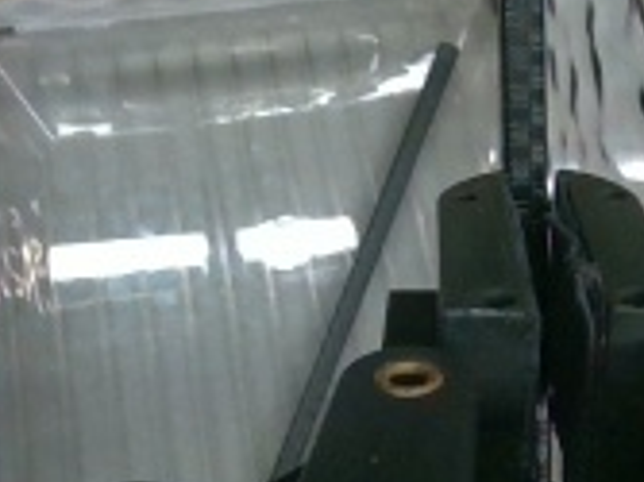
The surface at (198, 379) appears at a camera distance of 0.211 metres.
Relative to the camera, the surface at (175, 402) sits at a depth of 0.209 metres.
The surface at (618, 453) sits 0.078 metres from the camera.
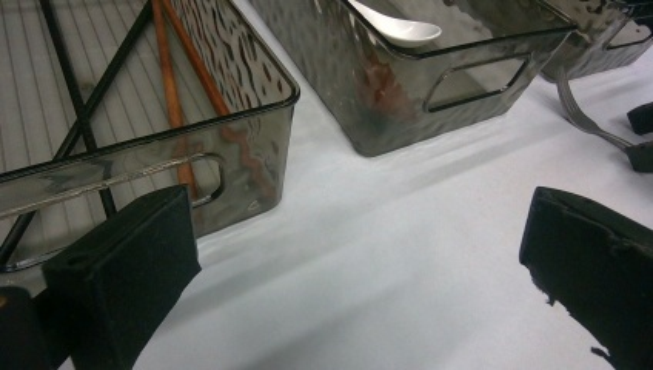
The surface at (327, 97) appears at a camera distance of 0.234 metres.
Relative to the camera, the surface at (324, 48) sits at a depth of 0.217 metres.
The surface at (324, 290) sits 0.165 metres from the camera.
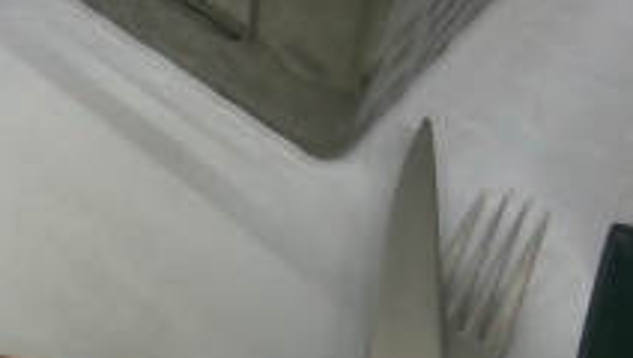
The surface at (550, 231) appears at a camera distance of 0.207 metres.
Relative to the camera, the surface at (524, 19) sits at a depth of 0.256 metres.
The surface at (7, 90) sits 0.214 metres from the camera.
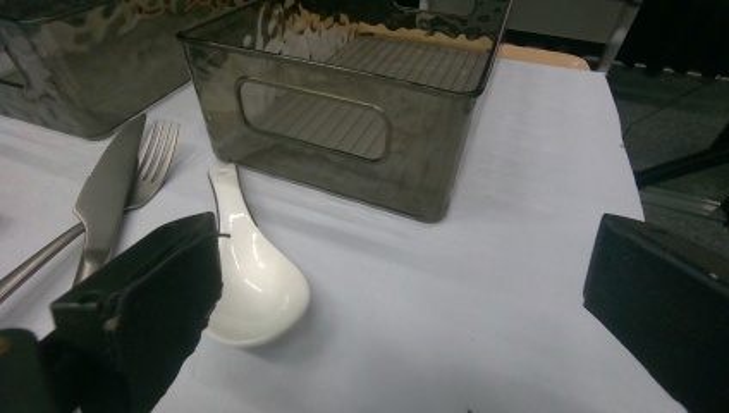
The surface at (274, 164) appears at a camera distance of 0.218 metres.
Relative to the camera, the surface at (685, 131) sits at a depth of 1.395 metres.
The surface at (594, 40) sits 1.441 metres from the camera.
